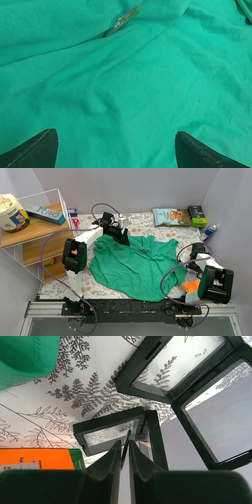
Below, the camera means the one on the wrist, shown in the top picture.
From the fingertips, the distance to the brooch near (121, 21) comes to 0.121 m.
